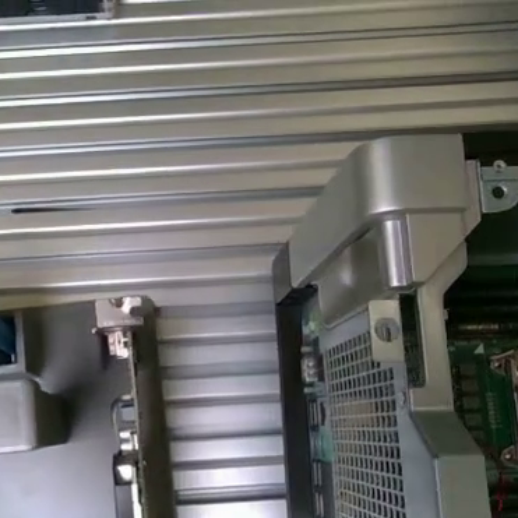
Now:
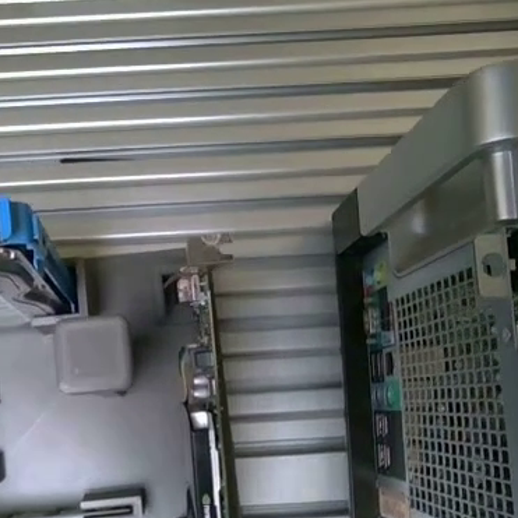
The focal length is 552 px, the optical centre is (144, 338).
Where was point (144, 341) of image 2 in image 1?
[83, 390]
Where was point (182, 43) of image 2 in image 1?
[129, 98]
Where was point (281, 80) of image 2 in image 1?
[225, 132]
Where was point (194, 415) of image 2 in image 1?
[119, 468]
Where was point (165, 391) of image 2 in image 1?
[107, 439]
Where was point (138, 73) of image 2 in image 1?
[87, 126]
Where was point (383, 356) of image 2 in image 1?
[317, 406]
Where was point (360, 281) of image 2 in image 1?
[300, 329]
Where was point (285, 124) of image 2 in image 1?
[229, 175]
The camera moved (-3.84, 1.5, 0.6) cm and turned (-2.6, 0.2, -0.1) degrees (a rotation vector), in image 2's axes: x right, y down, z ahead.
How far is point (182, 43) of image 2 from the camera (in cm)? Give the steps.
Match in image 1: (129, 98)
Lens distortion: small
With the camera's turn undone = (129, 98) rotated by (2.6, -0.2, 0.1) degrees = (127, 68)
Parallax in x = 127 − 182 = -55 px
Pixels from centre = 127 − 144 = -17 px
Depth = (focal length × move right − pixels from centre × move ahead) ÷ parallax = (552 × (-3.84) − (-17) × 0.6) ÷ (-55) = (-2119.68 − (-10.2)) ÷ (-55) = -2109.48 ÷ (-55) = 38.4 cm
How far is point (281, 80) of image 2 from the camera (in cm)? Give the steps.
Match in image 1: (225, 132)
Lens distortion: small
With the camera's turn undone = (225, 132) rotated by (2.6, -0.2, 0.1) degrees = (225, 103)
Parallax in x = 225 − 281 = -56 px
Pixels from centre = 225 − 144 = 81 px
Depth = (focal length × move right − pixels from centre × move ahead) ÷ parallax = (552 × (-3.84) − 81 × 0.6) ÷ (-56) = (-2119.68 − 48.6) ÷ (-56) = -2168.28 ÷ (-56) = 38.7 cm
